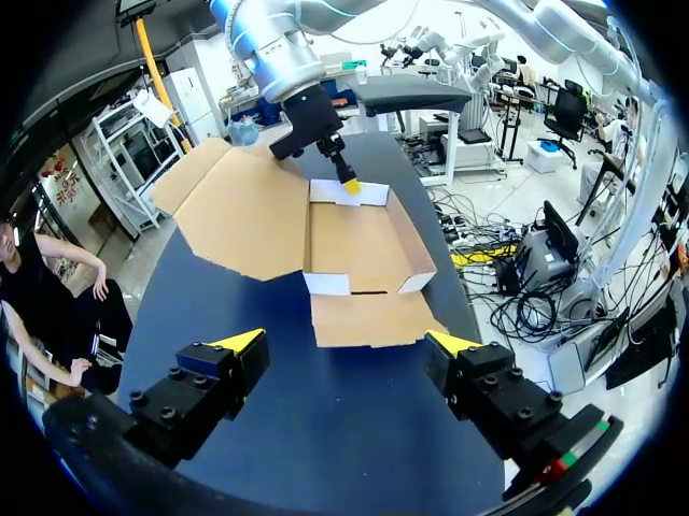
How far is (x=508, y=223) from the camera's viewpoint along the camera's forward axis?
4.077 feet

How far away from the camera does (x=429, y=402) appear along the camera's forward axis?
20.0 cm

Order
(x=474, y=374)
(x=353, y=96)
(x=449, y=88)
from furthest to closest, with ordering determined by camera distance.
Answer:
(x=353, y=96) → (x=449, y=88) → (x=474, y=374)

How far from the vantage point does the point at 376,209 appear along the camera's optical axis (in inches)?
15.40

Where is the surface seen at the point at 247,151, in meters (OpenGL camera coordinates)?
(-0.143, 0.146, -0.282)

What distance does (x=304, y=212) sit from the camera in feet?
0.916

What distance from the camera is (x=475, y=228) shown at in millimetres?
1274

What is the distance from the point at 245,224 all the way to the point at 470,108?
2004mm

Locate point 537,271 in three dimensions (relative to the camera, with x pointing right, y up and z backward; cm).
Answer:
(84.6, -8.6, -73.9)

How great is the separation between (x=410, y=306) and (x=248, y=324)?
0.234 meters

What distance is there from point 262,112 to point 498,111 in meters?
4.527

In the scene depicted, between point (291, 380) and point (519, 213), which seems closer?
point (291, 380)

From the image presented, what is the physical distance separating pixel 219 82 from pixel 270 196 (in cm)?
523.1

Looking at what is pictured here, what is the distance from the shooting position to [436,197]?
1558mm

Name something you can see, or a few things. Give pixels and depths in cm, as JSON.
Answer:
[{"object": "box", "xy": [362, 242], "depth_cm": 32.3}]

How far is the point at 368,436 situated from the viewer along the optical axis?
7.35 inches

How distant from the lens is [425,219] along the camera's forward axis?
1.245ft

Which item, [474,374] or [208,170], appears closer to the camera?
[474,374]
